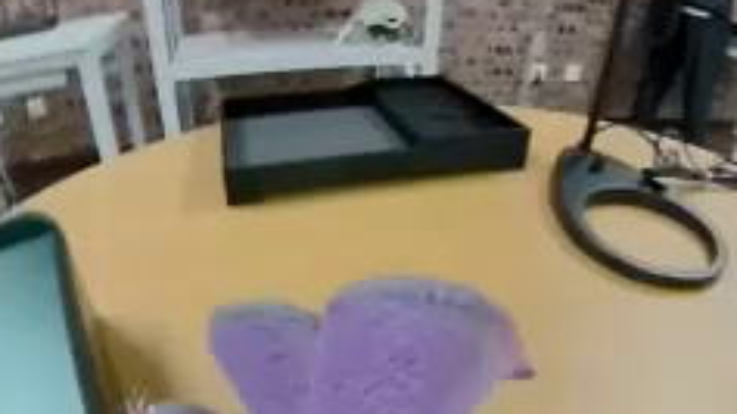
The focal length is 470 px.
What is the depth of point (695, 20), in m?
1.86
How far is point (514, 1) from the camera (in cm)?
221.5
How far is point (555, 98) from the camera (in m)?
2.54
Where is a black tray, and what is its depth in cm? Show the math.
Pixel: (380, 132)
Endpoints: (223, 152), (507, 116)
Apparent span = √((507 − 223)² + (152 − 116)²) = 286 px
Real span ≈ 31.1 cm
Depth = focal length × real span ÷ apparent span = 470 × 31.1 ÷ 286 = 51.1 cm
